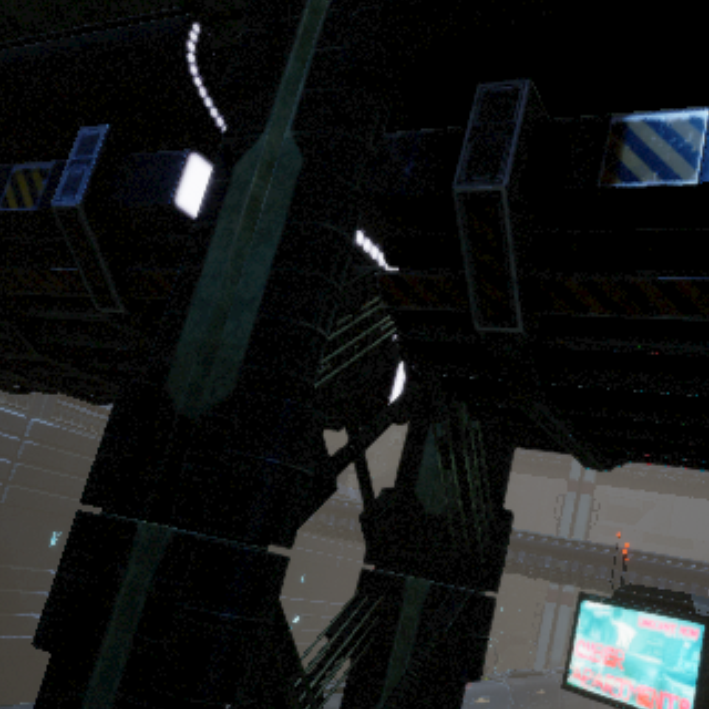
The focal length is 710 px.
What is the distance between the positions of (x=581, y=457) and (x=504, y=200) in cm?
220

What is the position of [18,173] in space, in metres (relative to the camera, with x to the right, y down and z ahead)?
(-2.05, -1.10, 5.17)

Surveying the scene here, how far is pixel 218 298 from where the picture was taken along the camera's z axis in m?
3.71

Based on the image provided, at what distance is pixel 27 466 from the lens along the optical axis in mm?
32065

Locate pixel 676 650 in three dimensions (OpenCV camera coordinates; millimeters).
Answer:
(4419, 4063, 8712)

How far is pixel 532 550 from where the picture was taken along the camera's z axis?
1263 inches

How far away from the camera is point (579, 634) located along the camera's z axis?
10358 mm

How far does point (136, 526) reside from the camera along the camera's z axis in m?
3.43

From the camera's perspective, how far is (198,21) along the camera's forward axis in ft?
14.4

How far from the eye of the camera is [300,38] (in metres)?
4.12

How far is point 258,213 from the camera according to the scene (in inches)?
154

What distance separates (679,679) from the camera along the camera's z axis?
27.9 feet

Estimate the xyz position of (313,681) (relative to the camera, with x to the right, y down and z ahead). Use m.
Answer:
(-0.25, 2.25, 4.78)
